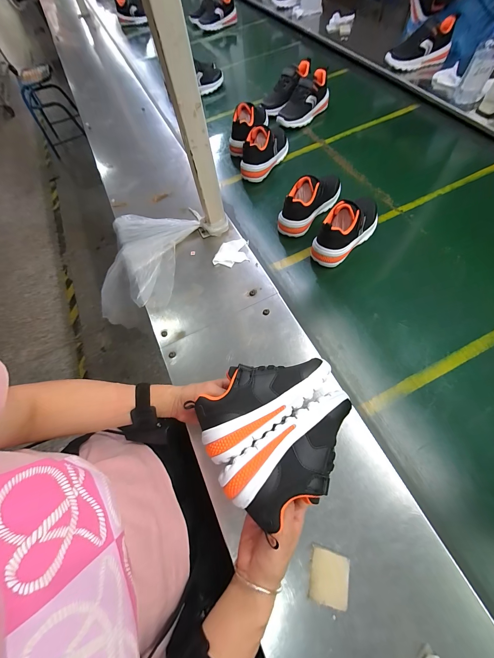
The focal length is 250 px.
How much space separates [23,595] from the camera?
0.571 ft

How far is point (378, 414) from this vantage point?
441 mm

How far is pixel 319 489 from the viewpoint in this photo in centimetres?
30.6

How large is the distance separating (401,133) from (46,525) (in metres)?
1.345

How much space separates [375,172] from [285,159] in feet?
1.619

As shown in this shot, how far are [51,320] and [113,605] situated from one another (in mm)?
1718

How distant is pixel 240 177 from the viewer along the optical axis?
0.777 m

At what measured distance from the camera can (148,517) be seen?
1.095 ft

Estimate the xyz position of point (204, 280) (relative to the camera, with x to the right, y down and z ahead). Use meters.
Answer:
(-0.097, -0.112, 0.581)

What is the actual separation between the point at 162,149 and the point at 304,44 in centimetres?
100.0

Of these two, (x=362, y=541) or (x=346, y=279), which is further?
(x=346, y=279)

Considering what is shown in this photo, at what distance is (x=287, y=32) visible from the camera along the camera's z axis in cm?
134.9

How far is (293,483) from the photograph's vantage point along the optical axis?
0.991 feet

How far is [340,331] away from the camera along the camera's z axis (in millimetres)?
533

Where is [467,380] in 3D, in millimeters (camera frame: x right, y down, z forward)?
(393, 92, 454)

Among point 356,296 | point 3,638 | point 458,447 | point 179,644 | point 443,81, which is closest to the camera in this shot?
point 3,638

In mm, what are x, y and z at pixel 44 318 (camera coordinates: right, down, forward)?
(-1237, -64, 1548)

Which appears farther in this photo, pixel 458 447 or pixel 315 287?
pixel 315 287

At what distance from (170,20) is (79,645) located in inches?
39.90

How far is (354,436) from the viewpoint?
16.15 inches

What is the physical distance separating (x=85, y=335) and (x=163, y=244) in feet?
3.610

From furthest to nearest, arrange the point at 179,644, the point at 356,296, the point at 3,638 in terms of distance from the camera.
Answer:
1. the point at 356,296
2. the point at 179,644
3. the point at 3,638

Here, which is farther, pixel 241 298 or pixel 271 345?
pixel 241 298
